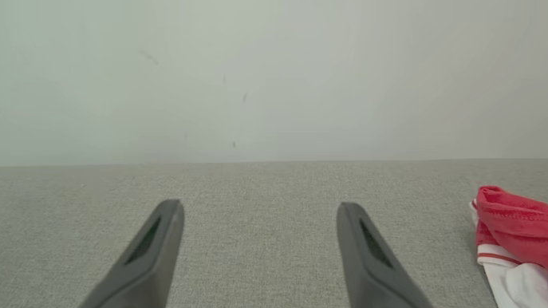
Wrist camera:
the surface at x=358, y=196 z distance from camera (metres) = 0.388
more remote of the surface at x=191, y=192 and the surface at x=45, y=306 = surface at x=191, y=192
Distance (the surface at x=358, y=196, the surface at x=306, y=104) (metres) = 0.334
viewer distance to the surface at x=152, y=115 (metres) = 0.717
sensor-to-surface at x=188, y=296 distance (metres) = 0.276
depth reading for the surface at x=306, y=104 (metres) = 0.695
